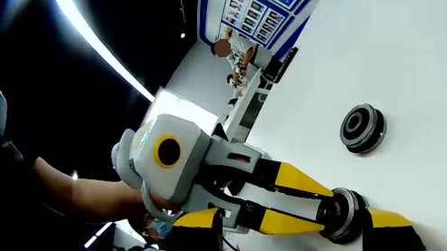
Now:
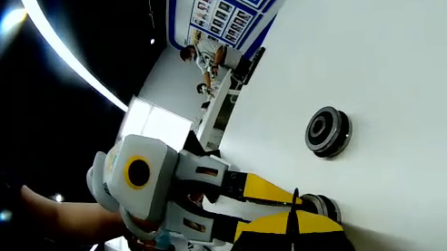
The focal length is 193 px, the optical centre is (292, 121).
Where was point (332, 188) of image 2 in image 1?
[362, 184]
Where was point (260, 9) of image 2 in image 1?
[292, 11]
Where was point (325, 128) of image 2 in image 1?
[361, 124]
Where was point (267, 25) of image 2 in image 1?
[299, 27]
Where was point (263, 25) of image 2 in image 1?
[294, 27]
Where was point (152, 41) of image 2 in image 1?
[182, 35]
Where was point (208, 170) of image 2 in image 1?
[240, 157]
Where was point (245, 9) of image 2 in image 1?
[277, 10]
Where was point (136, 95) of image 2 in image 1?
[164, 86]
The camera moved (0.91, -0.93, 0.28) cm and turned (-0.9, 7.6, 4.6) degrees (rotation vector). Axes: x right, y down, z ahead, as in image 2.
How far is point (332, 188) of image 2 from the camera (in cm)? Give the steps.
Same point in image 1: (362, 184)
Lens distortion: too large to triangulate
Estimated depth ≈ 14.6 cm
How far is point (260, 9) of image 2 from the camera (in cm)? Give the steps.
Same point in image 1: (292, 11)
Lens distortion: too large to triangulate
Estimated depth ≈ 251.8 cm
